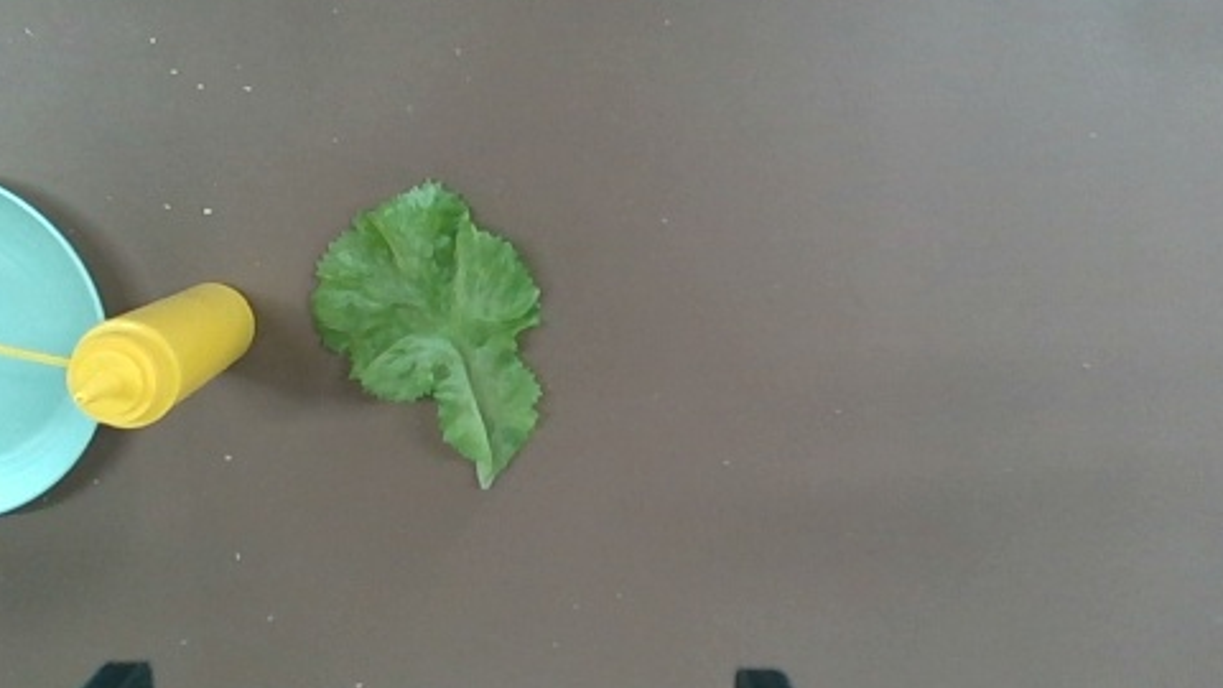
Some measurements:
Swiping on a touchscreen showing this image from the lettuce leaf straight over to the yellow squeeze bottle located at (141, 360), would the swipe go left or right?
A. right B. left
B.
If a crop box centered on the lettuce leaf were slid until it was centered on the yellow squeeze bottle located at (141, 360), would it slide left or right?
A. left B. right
A.
